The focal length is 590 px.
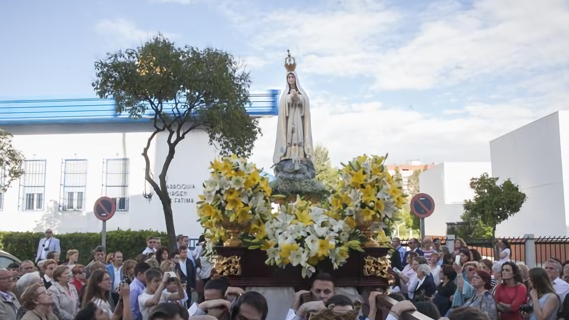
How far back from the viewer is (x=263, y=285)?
5522mm

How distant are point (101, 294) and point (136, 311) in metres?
0.62

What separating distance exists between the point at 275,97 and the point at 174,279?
730 inches

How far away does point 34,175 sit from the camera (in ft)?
80.0

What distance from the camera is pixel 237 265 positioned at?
5.56 m

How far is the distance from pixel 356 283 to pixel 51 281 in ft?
11.3

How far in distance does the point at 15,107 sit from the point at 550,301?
24.1 metres

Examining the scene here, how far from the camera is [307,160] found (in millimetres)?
7802

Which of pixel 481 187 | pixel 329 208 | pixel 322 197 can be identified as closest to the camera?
pixel 329 208

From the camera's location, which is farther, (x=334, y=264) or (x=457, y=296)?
(x=457, y=296)

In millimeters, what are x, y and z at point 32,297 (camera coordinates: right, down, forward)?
(-1941, 1060, 4560)

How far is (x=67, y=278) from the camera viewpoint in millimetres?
6118

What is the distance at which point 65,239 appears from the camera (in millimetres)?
20246

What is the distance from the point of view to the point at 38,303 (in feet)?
15.0

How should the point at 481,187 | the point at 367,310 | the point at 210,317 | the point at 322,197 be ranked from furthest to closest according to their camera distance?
the point at 481,187
the point at 322,197
the point at 367,310
the point at 210,317

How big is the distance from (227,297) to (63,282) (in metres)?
2.47

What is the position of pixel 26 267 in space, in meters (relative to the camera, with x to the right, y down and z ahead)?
(-3.24, 1.34, 7.41)

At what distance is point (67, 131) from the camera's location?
24659 mm

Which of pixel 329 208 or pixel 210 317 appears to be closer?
pixel 210 317

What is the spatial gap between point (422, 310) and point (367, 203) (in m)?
1.09

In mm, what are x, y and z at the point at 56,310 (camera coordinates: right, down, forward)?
(-2087, 1379, 5416)

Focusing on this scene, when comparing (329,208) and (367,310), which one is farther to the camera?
(329,208)

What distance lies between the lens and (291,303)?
5296mm
